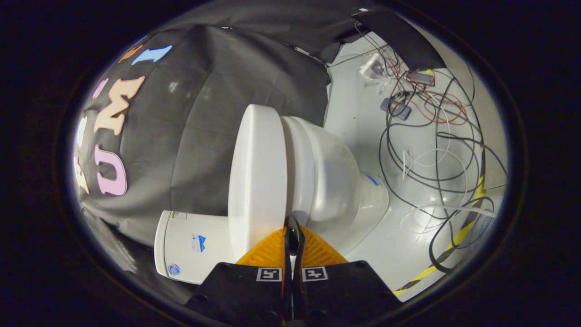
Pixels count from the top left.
The distance between the camera and the tank seen at [190, 245] comes out to 325 mm.
The scene depth at pixel [400, 186] is 373 mm.
The distance between the camera and pixel [411, 151] comes out to 356 mm.
Pixel [344, 122] lies at roughly 663 mm from the camera.
The distance of the tank seen at [190, 245] from pixel [344, 122] is about 857 mm.
